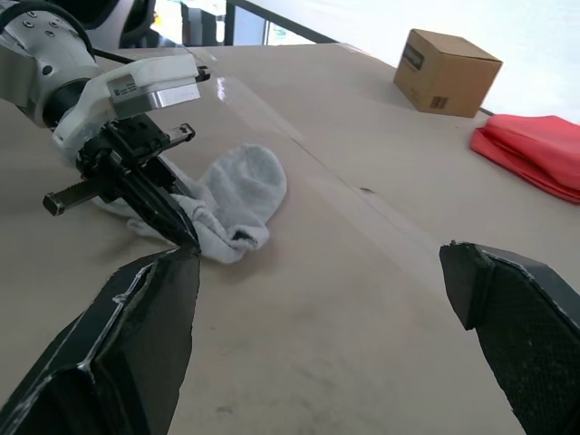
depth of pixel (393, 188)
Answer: The distance from the camera to pixel (393, 188) is 37.9 cm.
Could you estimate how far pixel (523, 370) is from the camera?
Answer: The camera is separated from pixel (523, 370) by 7.0 cm.
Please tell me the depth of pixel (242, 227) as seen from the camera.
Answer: From where the picture was taken, pixel (242, 227) is about 27.3 cm away.
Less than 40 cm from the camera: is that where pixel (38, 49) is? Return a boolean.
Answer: True
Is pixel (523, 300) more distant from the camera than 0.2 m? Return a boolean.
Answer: False
